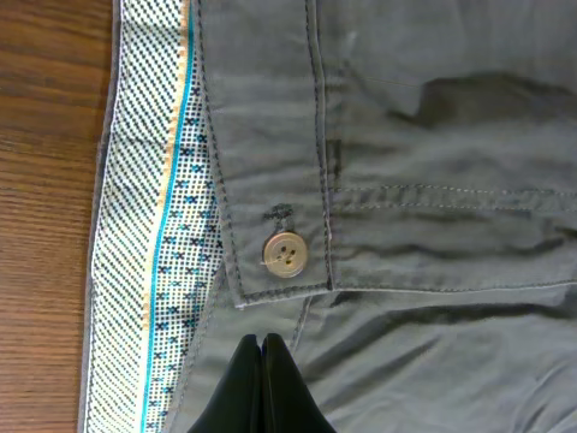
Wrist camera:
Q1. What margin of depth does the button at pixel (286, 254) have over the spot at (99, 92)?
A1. 3.2 cm

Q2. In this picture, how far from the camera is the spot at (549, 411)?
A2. 21.7 cm

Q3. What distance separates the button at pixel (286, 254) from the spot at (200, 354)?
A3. 4.8 cm

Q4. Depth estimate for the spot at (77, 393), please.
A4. 13.0 cm

